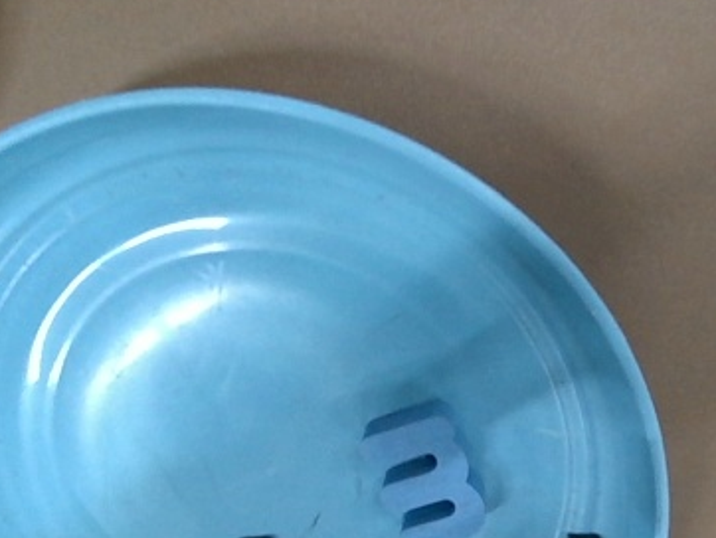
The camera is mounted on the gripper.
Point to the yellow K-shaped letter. I don't see any yellow K-shaped letter in this image.
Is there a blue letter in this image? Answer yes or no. Yes.
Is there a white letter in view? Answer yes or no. No.
